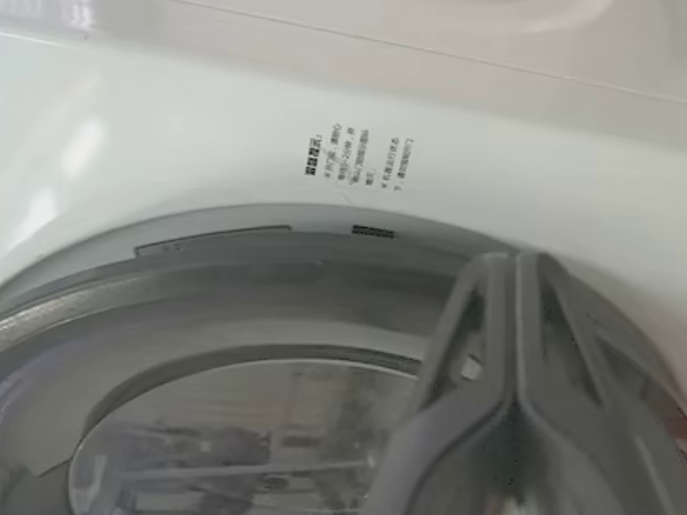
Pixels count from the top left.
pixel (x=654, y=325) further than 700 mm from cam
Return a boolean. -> false
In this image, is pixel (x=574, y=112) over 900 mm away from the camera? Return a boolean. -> false
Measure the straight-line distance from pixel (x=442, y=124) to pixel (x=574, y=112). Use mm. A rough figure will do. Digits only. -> 70
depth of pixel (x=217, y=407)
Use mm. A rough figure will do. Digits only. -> 489
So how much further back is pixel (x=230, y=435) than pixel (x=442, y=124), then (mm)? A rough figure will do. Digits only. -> 132
